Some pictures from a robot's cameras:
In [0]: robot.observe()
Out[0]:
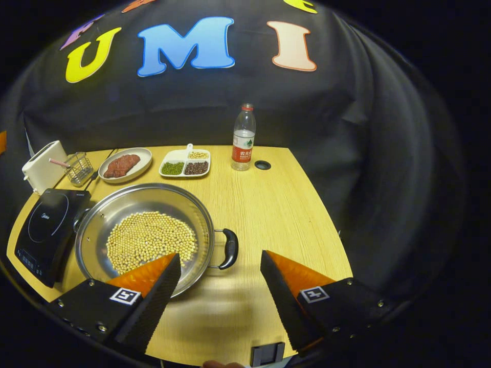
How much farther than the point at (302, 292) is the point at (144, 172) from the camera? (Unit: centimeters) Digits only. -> 39.5
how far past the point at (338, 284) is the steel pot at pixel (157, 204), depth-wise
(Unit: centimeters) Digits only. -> 25.7
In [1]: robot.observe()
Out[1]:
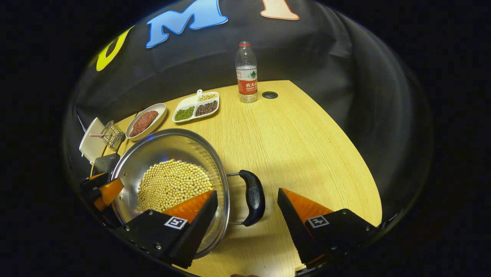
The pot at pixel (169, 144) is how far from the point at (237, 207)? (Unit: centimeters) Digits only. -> 18.9
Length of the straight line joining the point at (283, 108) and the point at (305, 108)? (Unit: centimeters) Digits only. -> 6.8
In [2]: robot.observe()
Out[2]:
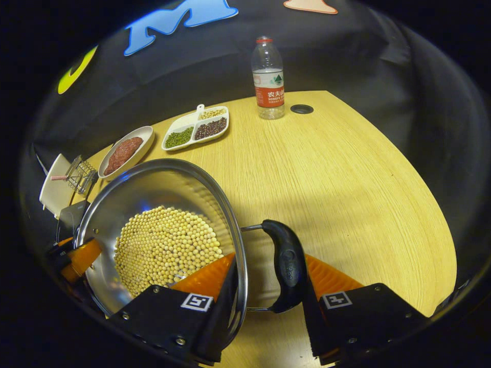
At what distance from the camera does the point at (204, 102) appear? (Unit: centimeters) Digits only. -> 44.3
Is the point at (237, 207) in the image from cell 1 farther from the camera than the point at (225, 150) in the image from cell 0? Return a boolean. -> False
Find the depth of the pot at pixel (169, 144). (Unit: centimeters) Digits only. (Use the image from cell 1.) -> 21.7
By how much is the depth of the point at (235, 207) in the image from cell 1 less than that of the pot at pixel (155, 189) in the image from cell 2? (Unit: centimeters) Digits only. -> 3.9
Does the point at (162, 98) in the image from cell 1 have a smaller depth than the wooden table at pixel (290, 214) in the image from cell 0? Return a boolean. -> False
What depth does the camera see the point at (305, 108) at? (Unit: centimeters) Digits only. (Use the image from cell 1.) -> 32.4
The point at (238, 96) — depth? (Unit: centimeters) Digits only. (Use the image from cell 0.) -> 49.9
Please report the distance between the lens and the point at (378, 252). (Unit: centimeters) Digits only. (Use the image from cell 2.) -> 12.2
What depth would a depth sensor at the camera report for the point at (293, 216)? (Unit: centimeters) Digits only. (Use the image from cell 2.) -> 18.0
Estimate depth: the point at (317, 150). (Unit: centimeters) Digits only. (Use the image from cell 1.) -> 22.3
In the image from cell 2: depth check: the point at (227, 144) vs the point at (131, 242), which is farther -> point at (227, 144)
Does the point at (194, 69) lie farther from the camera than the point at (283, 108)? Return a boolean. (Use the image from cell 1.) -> True
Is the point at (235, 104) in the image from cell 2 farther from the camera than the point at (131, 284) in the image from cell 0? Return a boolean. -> True
